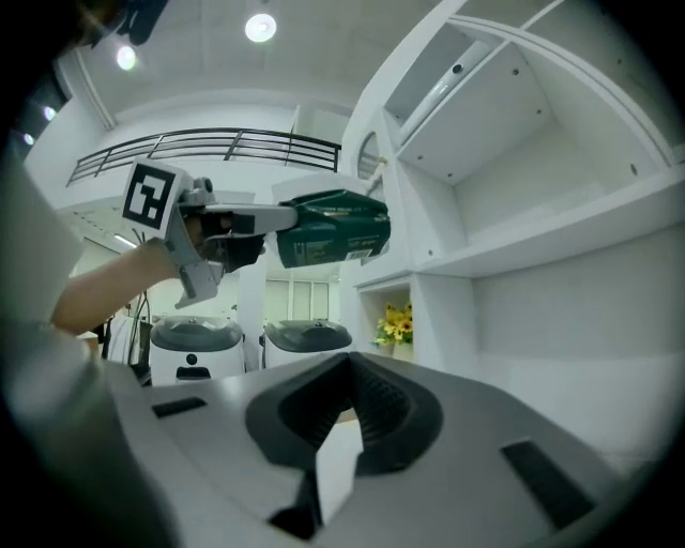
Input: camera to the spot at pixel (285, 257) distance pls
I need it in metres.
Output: About 0.192 metres
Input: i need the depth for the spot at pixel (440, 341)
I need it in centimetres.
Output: About 30.6 centimetres
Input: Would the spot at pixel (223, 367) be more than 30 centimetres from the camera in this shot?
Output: Yes
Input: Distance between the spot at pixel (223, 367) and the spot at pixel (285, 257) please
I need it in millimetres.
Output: About 849 millimetres
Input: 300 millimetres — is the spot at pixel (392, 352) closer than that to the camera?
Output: No
